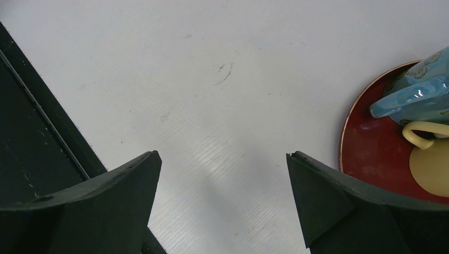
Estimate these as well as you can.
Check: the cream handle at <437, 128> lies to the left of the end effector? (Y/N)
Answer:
N.
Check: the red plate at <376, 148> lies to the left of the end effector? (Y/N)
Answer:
N.
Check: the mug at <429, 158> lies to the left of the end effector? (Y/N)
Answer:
N.
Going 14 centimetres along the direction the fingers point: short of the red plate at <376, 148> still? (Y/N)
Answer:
N.
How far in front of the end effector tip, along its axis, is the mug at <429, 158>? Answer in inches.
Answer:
Approximately 2.9 inches.
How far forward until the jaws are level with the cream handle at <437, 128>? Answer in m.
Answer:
Around 0.092 metres to go.
